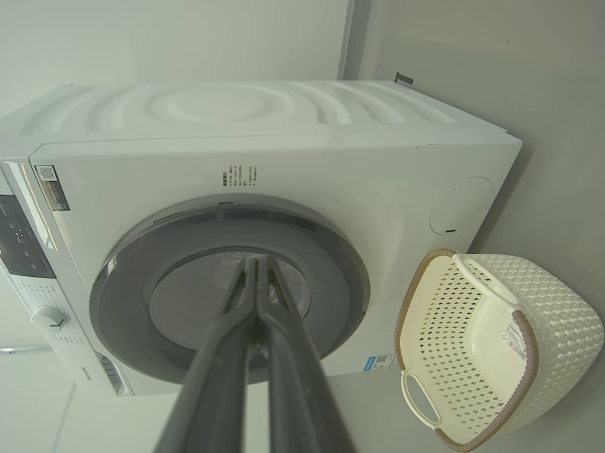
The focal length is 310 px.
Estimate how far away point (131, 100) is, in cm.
52.4
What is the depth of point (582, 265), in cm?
39.1
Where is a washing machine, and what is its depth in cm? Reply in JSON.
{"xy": [131, 184], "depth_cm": 38.9}
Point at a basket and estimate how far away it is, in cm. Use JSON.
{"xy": [498, 337], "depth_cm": 52.3}
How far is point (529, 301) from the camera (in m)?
0.363
